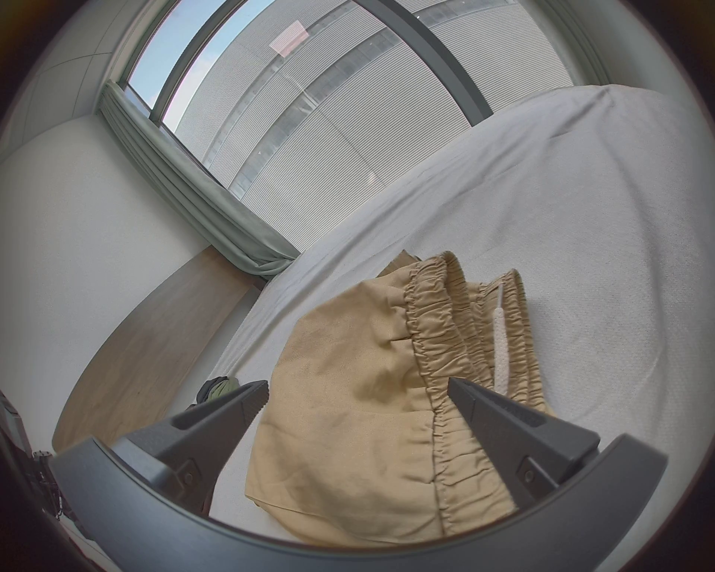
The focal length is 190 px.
[request] Between pixel (266, 358) and pixel (491, 199), what's closest to the camera? Format: JSON
[reply] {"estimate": "pixel (491, 199)"}
[request] Which of the two, pixel (488, 149) or pixel (402, 293), is further from the camera? Format: JSON
[reply] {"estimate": "pixel (488, 149)"}
[request] Pixel (431, 324) or pixel (257, 243), farther from camera? Format: JSON
[reply] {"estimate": "pixel (257, 243)"}
[request] Estimate, in the real 3D scene, the distance from pixel (266, 358) to pixel (498, 339). I need it in meters. Format: JSON
[reply] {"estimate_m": 0.411}
